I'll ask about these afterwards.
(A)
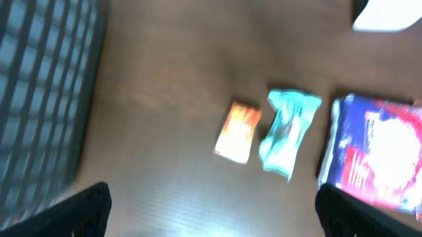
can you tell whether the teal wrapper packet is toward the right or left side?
Right
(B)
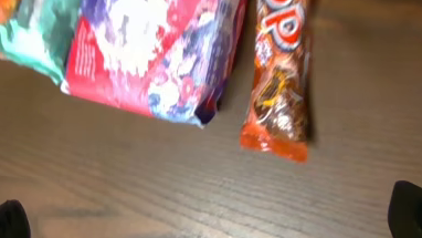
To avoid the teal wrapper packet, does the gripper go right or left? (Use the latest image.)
Right
